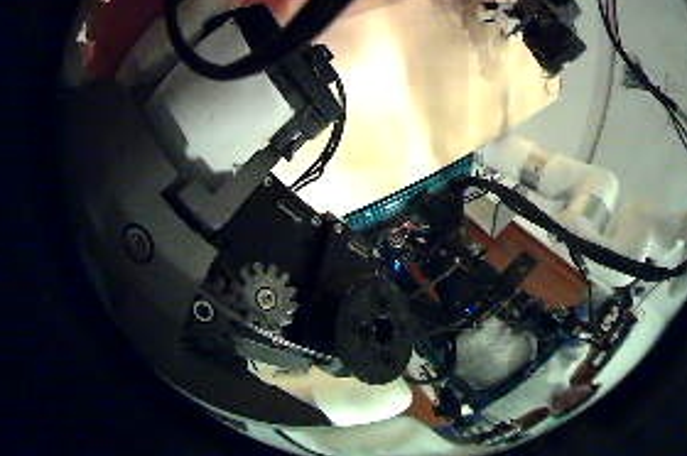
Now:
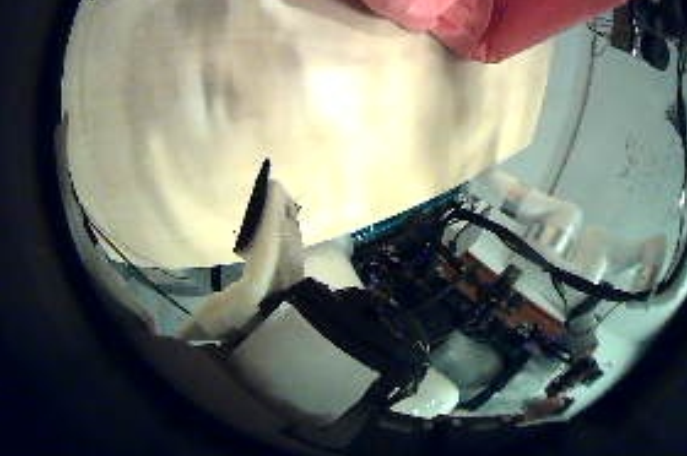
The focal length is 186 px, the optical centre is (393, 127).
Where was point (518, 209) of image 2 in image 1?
[541, 178]
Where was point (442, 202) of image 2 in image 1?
[457, 175]
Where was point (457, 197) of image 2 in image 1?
[471, 171]
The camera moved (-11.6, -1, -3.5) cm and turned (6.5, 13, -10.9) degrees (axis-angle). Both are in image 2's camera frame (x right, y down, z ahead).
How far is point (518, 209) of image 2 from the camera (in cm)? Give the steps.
In image 1: (541, 178)
Lens distortion: too large to triangulate
Depth ≈ 36.4 cm
